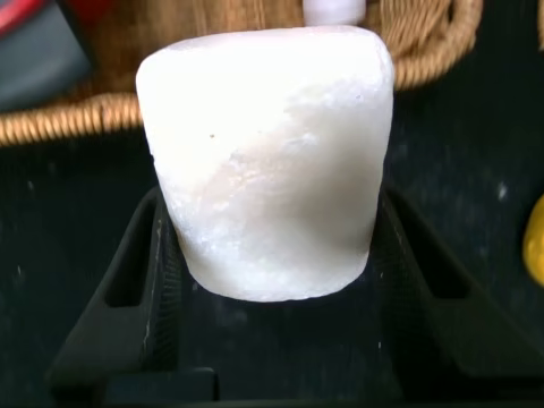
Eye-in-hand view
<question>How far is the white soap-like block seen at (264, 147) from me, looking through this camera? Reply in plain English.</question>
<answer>3.5 inches or so.</answer>
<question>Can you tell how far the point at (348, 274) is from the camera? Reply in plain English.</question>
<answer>About 4.7 inches.</answer>
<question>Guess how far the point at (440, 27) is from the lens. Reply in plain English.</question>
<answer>5.5 inches, roughly.</answer>
